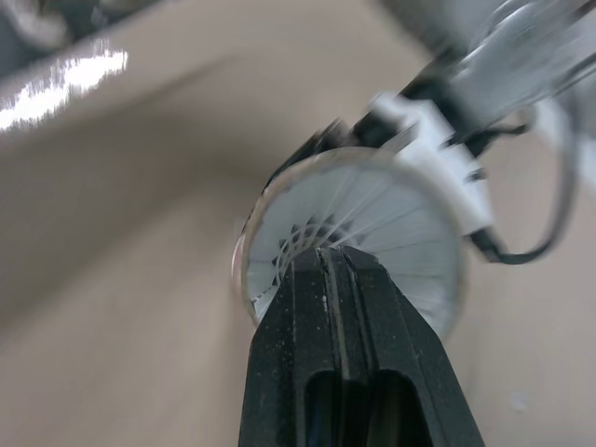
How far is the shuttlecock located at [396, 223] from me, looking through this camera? 11.5 centimetres
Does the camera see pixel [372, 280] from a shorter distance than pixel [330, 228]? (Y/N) Y
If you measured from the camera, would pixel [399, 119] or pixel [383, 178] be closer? Pixel [383, 178]
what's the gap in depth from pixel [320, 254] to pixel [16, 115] 11.5 centimetres
